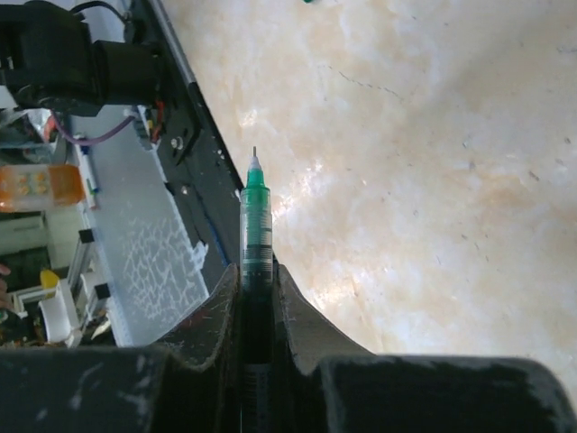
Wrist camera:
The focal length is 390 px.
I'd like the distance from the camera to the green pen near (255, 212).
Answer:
4.7 in
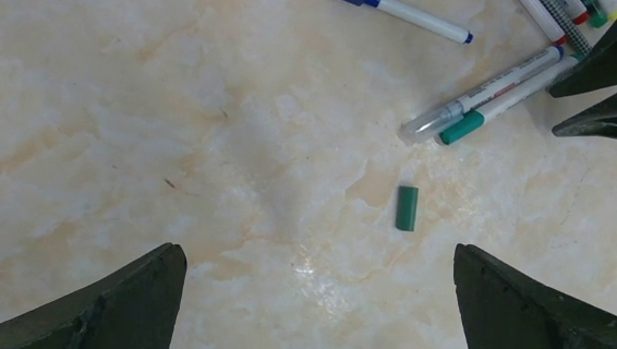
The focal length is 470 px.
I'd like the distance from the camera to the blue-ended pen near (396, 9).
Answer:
12.5 in
